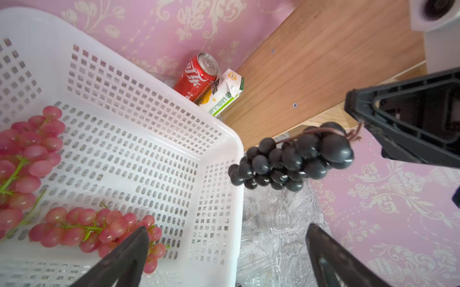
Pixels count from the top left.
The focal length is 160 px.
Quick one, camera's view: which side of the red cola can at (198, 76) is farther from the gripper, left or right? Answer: left
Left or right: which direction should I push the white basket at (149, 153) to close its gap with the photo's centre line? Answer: right
